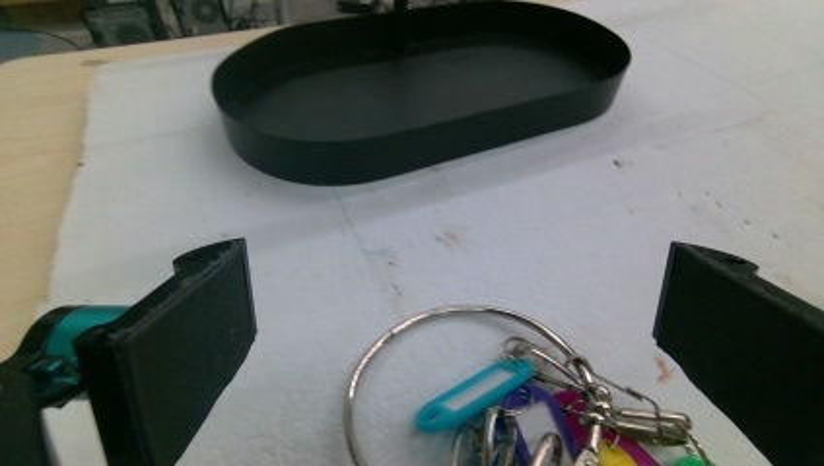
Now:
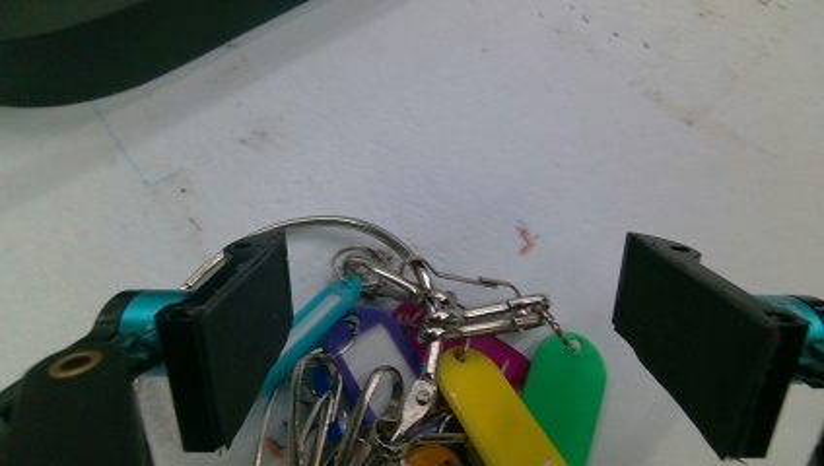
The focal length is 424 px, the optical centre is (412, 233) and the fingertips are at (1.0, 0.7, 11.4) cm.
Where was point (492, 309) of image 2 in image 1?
[643, 414]
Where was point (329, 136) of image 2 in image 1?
[504, 250]
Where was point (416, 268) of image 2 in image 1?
[578, 365]
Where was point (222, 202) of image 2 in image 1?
[418, 279]
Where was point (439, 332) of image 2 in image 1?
[600, 418]
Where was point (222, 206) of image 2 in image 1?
[418, 282]
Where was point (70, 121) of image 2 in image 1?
[317, 197]
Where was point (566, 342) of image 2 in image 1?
[706, 465]
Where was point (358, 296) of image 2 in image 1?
[530, 374]
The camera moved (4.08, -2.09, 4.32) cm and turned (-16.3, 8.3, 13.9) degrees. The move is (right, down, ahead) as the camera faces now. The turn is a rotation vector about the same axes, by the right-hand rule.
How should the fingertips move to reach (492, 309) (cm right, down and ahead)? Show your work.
In image 1: (643, 414)
Lens distortion: small
With the camera's turn undone = (643, 414) rotated by (16.3, -8.3, -13.9) degrees = (577, 232)
Shift in x = 577 - 492 = 85 px
Pixels from centre = 577 - 412 = 165 px
Depth = (focal length * move right - pixels from centre * move ahead) / shift = (424 * 4.08 - 165 * 4.32) / 85 = (1729.92 - 712.8) / 85 = 1017.12 / 85 = 12.0 cm
Right of the camera = (x - centre x) * depth / focal length = (492 - 412) * 12.0 / 424 = 2.3 cm
Down from the camera = (y - centre y) * depth / focal length = (309 - 233) * 12.0 / 424 = 2.2 cm
From the fingertips = (right, down, depth) - fingertips = (2.3, 2.2, 12.0) - (1.0, 0.7, 11.4) = (1.3, 1.5, 0.6) cm
Between the fingers? maybe
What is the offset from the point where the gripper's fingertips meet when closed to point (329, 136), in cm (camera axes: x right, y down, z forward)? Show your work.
In image 1: (504, 250)
Lens distortion: small
With the camera's turn undone = (504, 250) rotated by (16.3, -8.3, -13.9) degrees = (430, 113)
Shift in x = 430 - 329 = 101 px
Pixels from centre = 430 - 412 = 18 px
Depth = (focal length * move right - pixels from centre * move ahead) / shift = (424 * 4.08 - 18 * 4.32) / 101 = (1729.92 - 77.76) / 101 = 1652.16 / 101 = 16.4 cm
Right of the camera = (x - centre x) * depth / focal length = (329 - 412) * 16.4 / 424 = -3.2 cm
Down from the camera = (y - centre y) * depth / focal length = (136 - 233) * 16.4 / 424 = -3.8 cm
From the fingertips = (right, down, depth) - fingertips = (-3.2, -3.8, 16.4) - (1.0, 0.7, 11.4) = (-4.2, -4.5, 5.0) cm
Between the fingers? no
